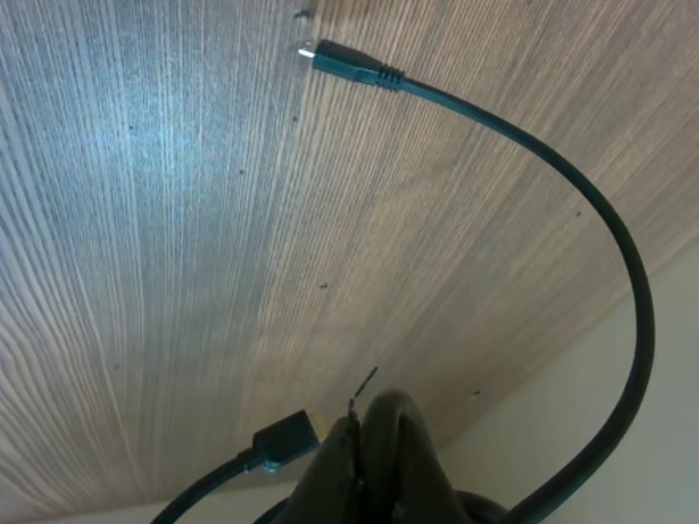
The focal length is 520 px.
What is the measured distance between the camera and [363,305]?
437mm

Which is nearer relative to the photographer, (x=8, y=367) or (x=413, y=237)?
(x=413, y=237)

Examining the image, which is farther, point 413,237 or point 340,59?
point 413,237

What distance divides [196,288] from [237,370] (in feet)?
0.50

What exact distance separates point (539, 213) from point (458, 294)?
0.11m

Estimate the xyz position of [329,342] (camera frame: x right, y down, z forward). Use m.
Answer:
(-0.018, 0.075, 0.483)

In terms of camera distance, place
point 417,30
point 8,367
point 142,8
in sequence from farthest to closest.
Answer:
point 8,367, point 417,30, point 142,8

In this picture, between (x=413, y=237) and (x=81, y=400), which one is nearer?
(x=413, y=237)

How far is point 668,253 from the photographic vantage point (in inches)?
18.43

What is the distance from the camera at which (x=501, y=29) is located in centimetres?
24.1

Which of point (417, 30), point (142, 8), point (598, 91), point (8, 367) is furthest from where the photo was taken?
point (8, 367)

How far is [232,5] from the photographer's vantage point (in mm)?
211

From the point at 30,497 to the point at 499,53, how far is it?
77.7cm

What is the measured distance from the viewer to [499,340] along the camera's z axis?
0.56 metres

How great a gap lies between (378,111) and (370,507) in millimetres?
227

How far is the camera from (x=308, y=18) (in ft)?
0.72

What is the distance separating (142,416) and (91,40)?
42.6cm

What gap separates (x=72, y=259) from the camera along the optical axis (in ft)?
1.05

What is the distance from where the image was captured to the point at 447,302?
1.514 ft

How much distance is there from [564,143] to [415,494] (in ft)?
0.98

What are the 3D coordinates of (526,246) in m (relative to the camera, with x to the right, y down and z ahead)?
(0.144, -0.012, 0.409)

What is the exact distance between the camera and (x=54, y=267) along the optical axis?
32.4cm

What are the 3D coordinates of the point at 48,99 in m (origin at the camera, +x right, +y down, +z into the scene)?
(-0.131, -0.071, 0.231)
